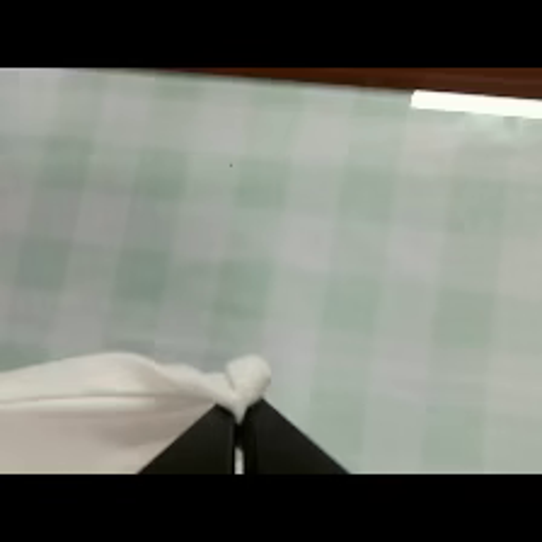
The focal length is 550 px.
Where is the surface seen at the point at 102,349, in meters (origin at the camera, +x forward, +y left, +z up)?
(0.407, 0.097, -0.035)

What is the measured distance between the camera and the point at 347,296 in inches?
15.55

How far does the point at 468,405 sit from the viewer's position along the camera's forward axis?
1.226 feet

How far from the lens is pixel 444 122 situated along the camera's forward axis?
40.9 centimetres

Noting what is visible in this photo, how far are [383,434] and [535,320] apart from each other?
129mm

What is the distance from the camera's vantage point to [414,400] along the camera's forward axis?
378 millimetres

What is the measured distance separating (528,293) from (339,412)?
0.153m

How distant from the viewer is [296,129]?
421 millimetres

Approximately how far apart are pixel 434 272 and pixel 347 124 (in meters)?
0.128

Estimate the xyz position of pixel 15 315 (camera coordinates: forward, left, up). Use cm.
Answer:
(41.7, 16.5, -1.0)

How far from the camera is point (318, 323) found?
39.4cm

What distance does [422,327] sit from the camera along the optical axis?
386 mm

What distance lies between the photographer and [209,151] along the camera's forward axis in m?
0.426

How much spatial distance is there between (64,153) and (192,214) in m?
0.116

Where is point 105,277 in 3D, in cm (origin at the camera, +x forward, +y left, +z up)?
(41.7, 9.7, 1.9)

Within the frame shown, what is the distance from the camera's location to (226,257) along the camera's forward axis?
16.15 inches

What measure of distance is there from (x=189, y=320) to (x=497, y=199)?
0.236m
